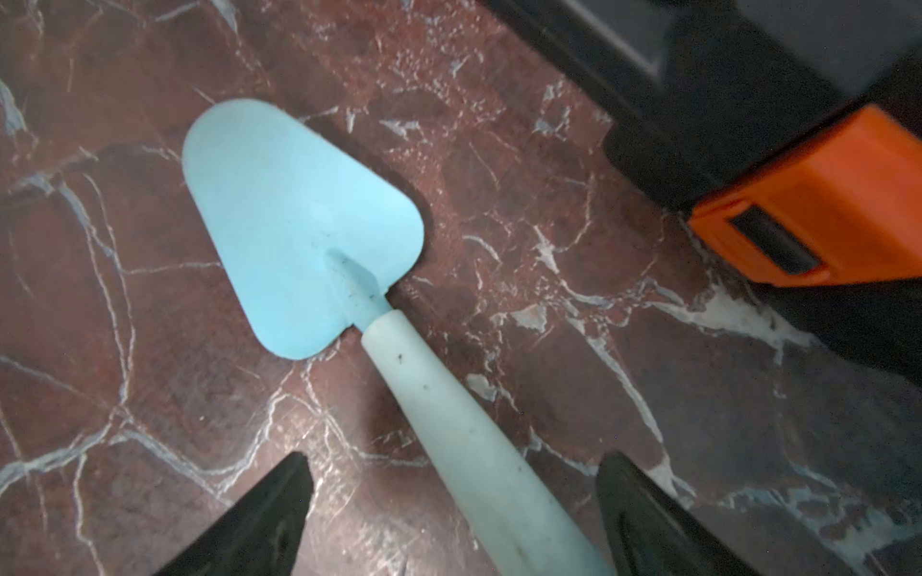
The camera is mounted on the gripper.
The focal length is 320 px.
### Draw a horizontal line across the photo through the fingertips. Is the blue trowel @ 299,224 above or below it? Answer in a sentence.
In the photo, the blue trowel @ 299,224 is above the fingertips.

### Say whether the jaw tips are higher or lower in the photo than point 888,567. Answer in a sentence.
In the photo, the jaw tips appear higher than point 888,567.

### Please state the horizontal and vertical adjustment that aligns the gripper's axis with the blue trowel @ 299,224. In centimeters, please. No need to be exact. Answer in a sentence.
The in-plane displacement from the gripper axis to the blue trowel @ 299,224 amounts to 6 centimeters to the left and 5 centimeters up.

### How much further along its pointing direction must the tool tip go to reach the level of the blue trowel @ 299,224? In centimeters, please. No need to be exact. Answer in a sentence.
The forward offset of the blue trowel @ 299,224 from the gripper's fingertips along the gripper's axis is 6 centimeters.

